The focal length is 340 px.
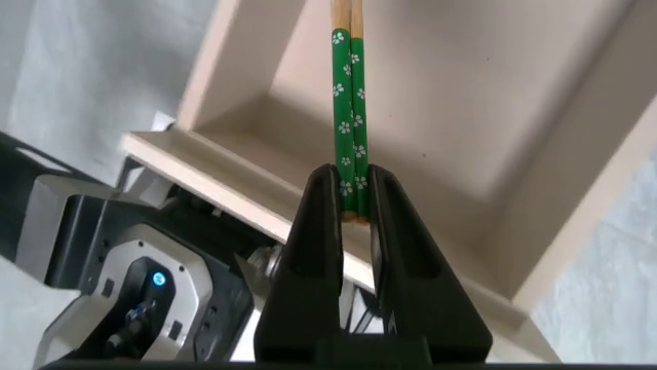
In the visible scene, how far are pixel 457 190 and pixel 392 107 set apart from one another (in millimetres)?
131

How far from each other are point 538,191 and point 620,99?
101 mm

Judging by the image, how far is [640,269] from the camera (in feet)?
2.173

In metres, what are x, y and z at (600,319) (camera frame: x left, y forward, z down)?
(-0.551, 0.674, 0.276)

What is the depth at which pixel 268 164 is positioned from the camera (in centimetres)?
36.5

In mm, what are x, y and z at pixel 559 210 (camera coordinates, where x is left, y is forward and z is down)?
(-191, 274, 23)

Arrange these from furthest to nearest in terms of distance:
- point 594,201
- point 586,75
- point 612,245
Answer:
point 612,245 → point 586,75 → point 594,201

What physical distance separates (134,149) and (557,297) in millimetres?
798

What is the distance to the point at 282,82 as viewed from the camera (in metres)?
0.438

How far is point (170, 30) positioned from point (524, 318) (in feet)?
3.012

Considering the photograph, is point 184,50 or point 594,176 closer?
point 594,176

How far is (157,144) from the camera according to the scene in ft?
0.969

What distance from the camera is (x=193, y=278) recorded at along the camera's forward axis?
22.5 centimetres

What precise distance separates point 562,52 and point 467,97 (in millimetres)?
103

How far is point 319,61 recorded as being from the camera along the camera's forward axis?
1.388 ft

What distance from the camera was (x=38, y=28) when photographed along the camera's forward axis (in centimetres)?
91.9

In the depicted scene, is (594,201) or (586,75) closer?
(594,201)

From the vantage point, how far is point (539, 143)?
1.221 feet

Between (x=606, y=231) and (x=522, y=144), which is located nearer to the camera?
(x=522, y=144)

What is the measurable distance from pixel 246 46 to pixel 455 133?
10.11 inches

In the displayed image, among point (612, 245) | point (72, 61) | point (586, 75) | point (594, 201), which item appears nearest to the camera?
point (594, 201)

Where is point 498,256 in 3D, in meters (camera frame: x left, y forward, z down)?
(-0.175, 0.342, 0.075)

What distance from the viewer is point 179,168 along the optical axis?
0.284 metres
